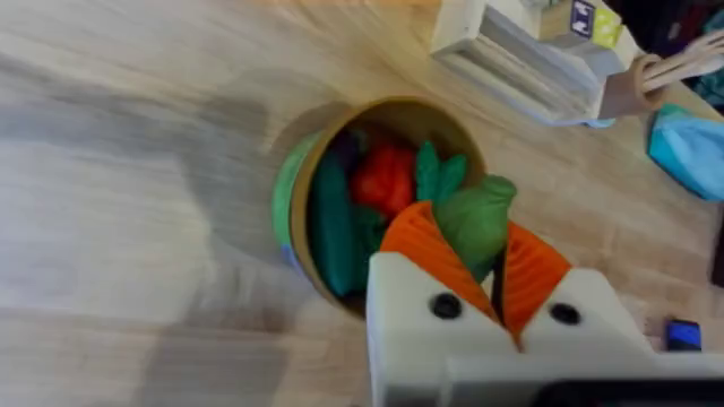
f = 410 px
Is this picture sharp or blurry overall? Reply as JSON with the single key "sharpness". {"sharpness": "blurry"}
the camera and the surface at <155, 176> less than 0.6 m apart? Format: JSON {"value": true}
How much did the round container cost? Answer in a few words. Can't tell from a photo.
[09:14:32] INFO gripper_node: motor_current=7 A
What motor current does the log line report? The log line reports a motor current of 7 A.
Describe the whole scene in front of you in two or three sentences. My white gripper with orange fingertips is holding a green object over a round container on a pale wood-look surface. The container holds red, green and dark items that look like toy vegetables. Other things lie around the right side, including a white boxy object at the top and something light blue.
